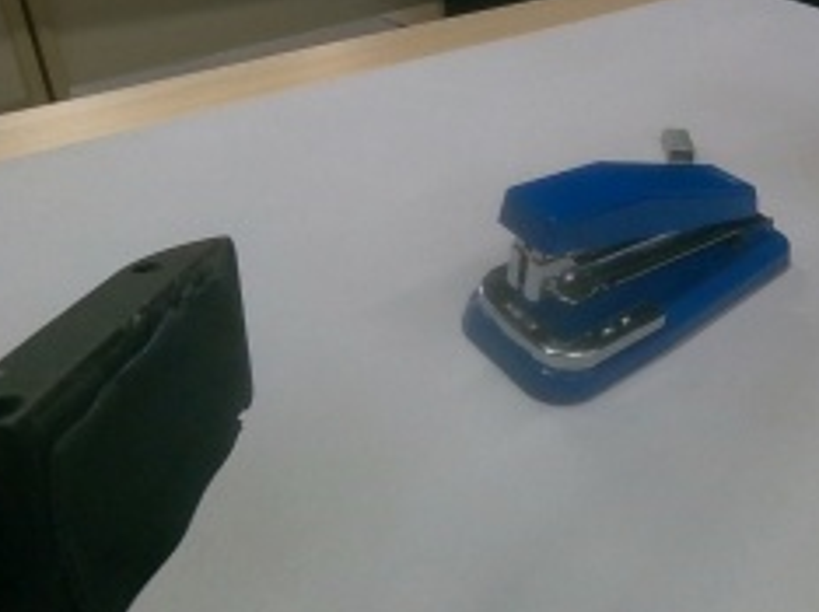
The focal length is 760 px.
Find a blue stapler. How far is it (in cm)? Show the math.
Position in the image: (649, 243)
Edge pixels: (476, 341), (732, 177)
Span in the image = sqrt((732 - 476)**2 + (341 - 177)**2) = 304 px
True span ~ 11.2 cm
Distance from the camera = focal length * true span / span in the image = 760 * 11.2 / 304 = 28.0 cm
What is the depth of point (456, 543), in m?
0.196
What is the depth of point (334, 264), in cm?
29.3
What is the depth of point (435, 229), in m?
0.317
